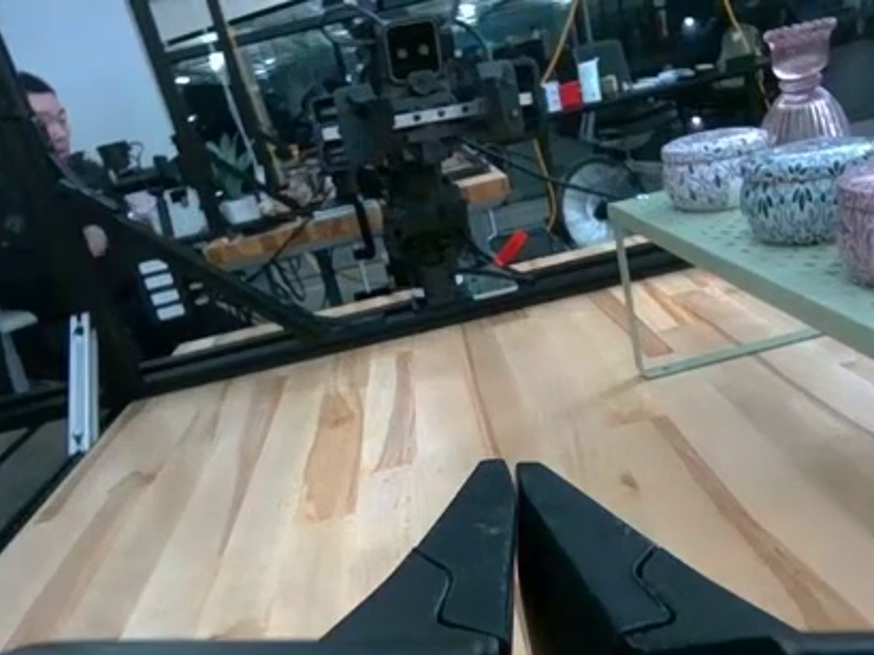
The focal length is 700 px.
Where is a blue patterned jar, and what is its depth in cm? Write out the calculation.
Position in the image: (791, 173)
Edge pixels: (811, 139), (811, 244)
Size in the image = 244 − 139 = 105 px
True size ≈ 4.9 cm
Distance = focal length × true size ÷ size in the image = 700 × 4.9 ÷ 105 = 32.7 cm
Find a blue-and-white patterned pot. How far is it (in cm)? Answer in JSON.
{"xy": [702, 158], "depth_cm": 40.4}
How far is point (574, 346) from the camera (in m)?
0.630
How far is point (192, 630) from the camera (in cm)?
37.9
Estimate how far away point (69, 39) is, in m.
2.880
